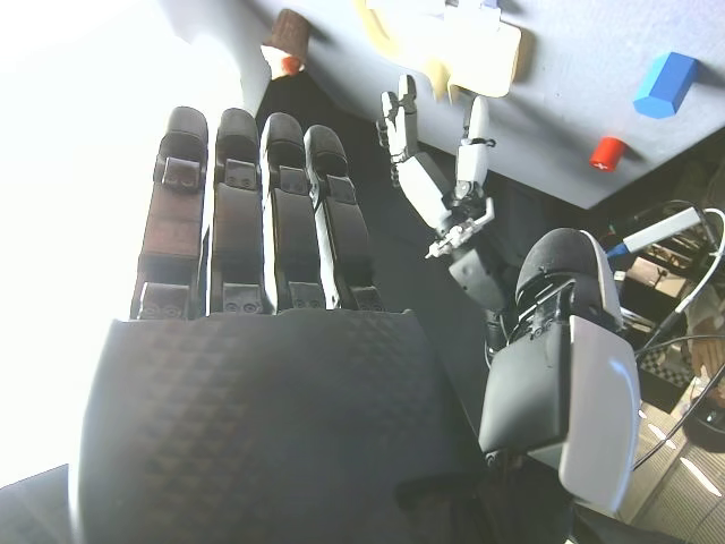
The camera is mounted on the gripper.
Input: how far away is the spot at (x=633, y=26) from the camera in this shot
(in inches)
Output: The camera is 10.2 inches from the spot at (x=633, y=26).
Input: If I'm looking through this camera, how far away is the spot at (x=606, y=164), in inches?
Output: Its depth is about 17.2 inches.
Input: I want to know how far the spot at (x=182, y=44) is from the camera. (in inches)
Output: 19.2 inches.
